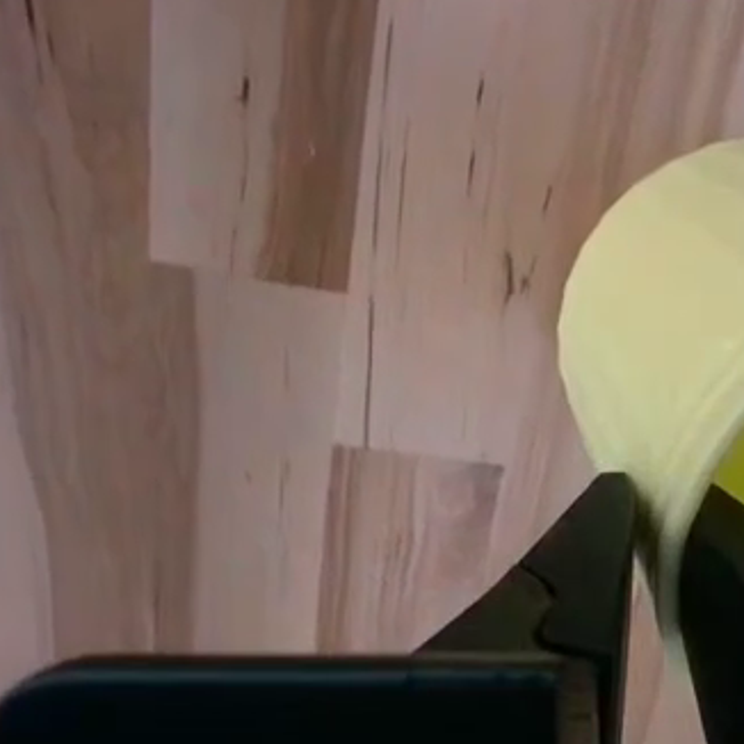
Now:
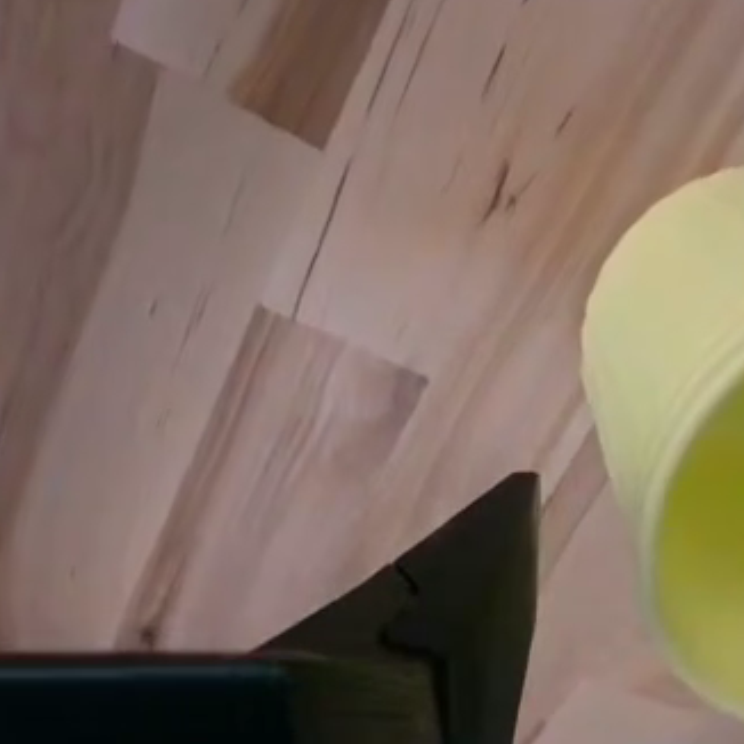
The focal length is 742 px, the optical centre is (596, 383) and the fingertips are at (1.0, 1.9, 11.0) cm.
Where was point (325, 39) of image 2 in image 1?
[318, 199]
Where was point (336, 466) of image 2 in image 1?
[445, 567]
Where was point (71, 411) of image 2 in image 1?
[209, 586]
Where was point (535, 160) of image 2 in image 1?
[532, 241]
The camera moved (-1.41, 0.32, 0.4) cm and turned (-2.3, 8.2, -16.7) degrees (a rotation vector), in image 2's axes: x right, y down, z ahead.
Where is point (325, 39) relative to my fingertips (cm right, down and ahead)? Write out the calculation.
In image 1: (318, 199)
Lens distortion: small
Corrected for the turn = (318, 199) rotated by (2.3, -8.2, 16.7) degrees = (262, 61)
Parallax in x = 262 − 325 = -63 px
Pixels from centre = 262 − 596 = -334 px
Depth = (focal length × move right − pixels from centre × move ahead) / parallax = (742 × (-1.41) − (-334) × 0.4) / (-63) = (-1046.22 − (-133.6)) / (-63) = -912.62 / (-63) = 14.5 cm
Right of the camera = (x − centre x) × depth / focal length = (325 − 596) × 14.5 / 742 = -5.3 cm
Down from the camera = (y − centre y) × depth / focal length = (39 − 383) × 14.5 / 742 = -6.7 cm
From the fingertips = (right, down, depth) − fingertips = (-5.3, -6.7, 14.5) − (1.0, 1.9, 11.0) = (-6.3, -8.6, 3.5) cm
Would the fingertips close on that exact spot? no
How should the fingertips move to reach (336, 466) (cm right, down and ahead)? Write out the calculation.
In image 1: (445, 567)
Lens distortion: small
Corrected for the turn = (445, 567) rotated by (2.3, -8.2, 16.7) degrees = (289, 475)
Parallax in x = 289 − 336 = -47 px
Pixels from centre = 289 − 596 = -307 px
Depth = (focal length × move right − pixels from centre × move ahead) / parallax = (742 × (-1.41) − (-307) × 0.4) / (-47) = (-1046.22 − (-122.8)) / (-47) = -923.42 / (-47) = 19.6 cm
Right of the camera = (x − centre x) × depth / focal length = (336 − 596) × 19.6 / 742 = -6.9 cm
Down from the camera = (y − centre y) × depth / focal length = (466 − 383) × 19.6 / 742 = 2.2 cm
From the fingertips = (right, down, depth) − fingertips = (-6.9, 2.2, 19.6) − (1.0, 1.9, 11.0) = (-7.9, 0.3, 8.6) cm
Would the fingertips close on that exact spot? no
